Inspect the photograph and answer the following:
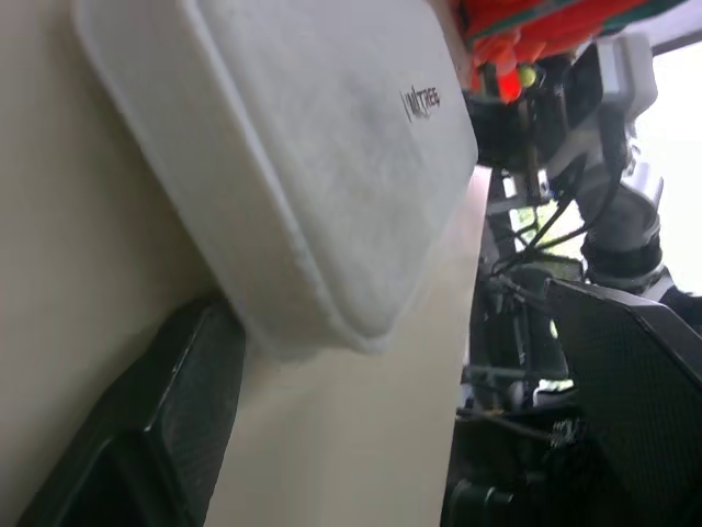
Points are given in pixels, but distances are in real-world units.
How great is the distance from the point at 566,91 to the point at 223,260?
0.242 meters

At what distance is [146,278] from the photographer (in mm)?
80

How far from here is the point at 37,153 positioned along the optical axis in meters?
0.070

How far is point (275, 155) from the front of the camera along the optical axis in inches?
2.88

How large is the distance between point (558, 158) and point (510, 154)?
0.030 m

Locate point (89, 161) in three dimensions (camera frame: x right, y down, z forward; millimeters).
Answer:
(-46, -18, 75)

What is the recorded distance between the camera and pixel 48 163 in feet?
0.233

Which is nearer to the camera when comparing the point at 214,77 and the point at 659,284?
the point at 214,77

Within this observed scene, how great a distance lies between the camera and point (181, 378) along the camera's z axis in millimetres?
63

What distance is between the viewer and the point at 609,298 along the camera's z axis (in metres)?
0.077

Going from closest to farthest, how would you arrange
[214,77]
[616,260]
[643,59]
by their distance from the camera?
1. [214,77]
2. [643,59]
3. [616,260]

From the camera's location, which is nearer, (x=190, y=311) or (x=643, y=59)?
(x=190, y=311)

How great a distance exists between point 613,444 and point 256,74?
0.285 feet

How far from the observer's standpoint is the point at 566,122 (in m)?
0.249

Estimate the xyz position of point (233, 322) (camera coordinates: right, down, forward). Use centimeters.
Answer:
(-2.2, 1.1, 8.0)

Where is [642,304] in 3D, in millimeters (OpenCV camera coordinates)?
(49, 7, 73)

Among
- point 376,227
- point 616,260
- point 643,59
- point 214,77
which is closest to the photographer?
point 214,77

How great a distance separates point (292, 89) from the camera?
0.259 feet

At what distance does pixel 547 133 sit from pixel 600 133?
3.0 cm

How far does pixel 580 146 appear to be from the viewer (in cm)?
25.8

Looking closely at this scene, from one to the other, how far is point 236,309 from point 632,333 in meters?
0.067

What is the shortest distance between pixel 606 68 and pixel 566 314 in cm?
18.2

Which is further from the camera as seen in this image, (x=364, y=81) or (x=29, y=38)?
(x=364, y=81)
